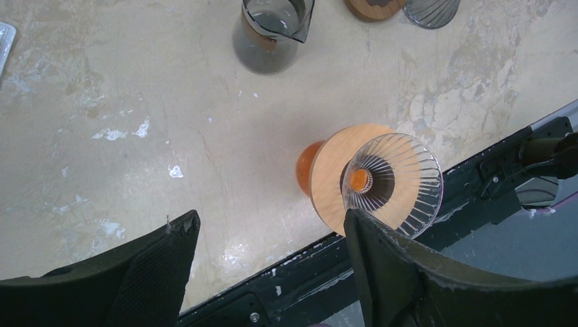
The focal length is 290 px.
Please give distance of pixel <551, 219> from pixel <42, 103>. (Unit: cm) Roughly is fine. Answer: Around 81 centimetres.
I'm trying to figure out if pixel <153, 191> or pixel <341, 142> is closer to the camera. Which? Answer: Pixel <341, 142>.
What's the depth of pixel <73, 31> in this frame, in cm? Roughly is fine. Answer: Around 36 centimetres.
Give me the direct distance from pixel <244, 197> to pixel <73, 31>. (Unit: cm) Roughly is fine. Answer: Around 30 centimetres.
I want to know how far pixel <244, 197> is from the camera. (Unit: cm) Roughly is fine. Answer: Around 42 centimetres.
